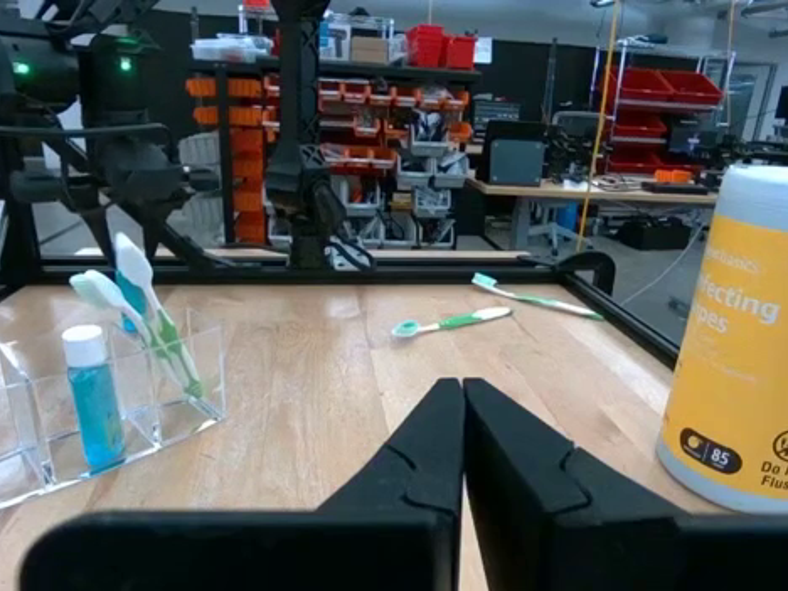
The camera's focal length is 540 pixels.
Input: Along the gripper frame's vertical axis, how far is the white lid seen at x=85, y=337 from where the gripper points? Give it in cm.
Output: down by 7.9
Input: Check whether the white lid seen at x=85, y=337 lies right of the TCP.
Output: No
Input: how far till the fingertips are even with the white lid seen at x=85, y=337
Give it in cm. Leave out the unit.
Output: 20.6
